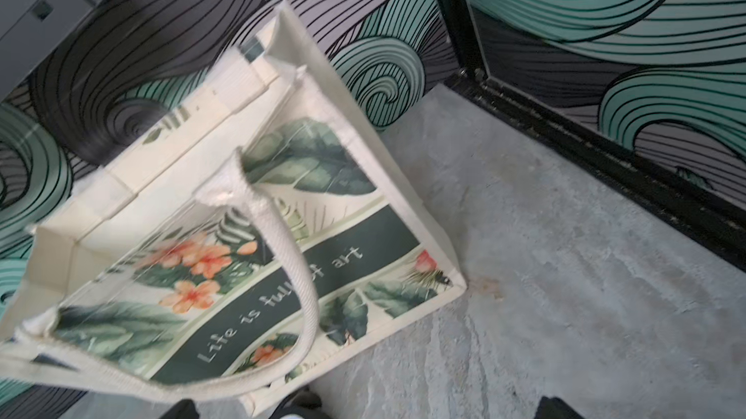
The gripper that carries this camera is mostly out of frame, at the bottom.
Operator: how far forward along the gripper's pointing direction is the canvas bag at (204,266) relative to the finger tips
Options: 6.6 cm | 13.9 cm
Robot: 13.9 cm
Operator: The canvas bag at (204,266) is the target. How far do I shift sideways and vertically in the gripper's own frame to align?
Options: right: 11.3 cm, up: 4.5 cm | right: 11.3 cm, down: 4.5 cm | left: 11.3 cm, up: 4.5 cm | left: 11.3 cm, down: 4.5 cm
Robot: left: 11.3 cm, down: 4.5 cm
